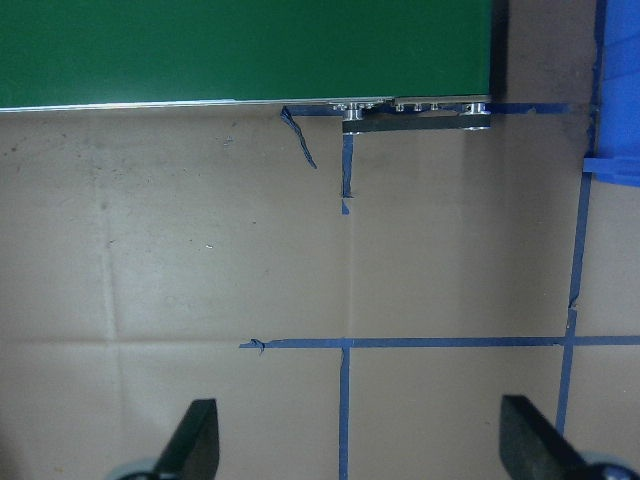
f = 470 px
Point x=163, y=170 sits 18.1 inches from the camera.
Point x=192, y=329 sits 19.4 inches from the camera.
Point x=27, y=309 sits 19.2 inches from the camera.
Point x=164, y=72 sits 14.8 inches from the camera.
